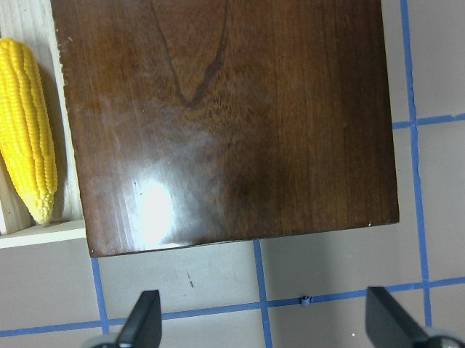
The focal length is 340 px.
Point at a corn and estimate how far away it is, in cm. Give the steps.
Location: (26, 141)
Edge pixels: (12, 40), (36, 221)
Span in pixels = √((36 − 12)² + (221 − 40)²) = 183 px
Physical span ≈ 18.2 cm
Depth = focal length × physical span / span in pixels = 340 × 18.2 / 183 = 33.8 cm
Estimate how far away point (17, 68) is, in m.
0.330
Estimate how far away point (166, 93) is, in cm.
22.3
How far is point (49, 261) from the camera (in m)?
0.515
